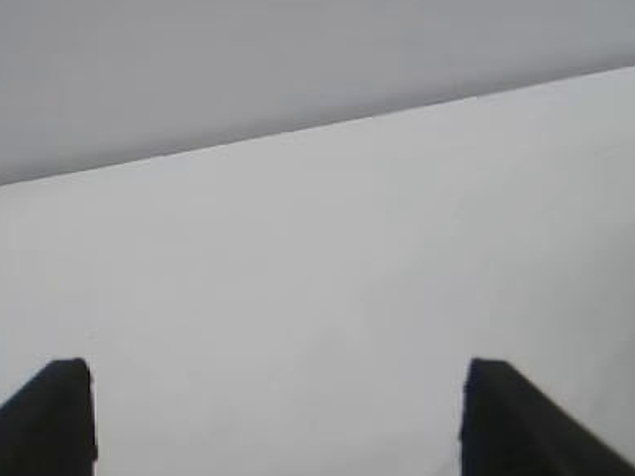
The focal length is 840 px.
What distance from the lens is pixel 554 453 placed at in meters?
0.095

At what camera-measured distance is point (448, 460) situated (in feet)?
1.086

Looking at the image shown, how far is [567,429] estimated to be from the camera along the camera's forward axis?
10.1 cm

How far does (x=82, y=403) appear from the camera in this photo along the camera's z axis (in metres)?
0.114
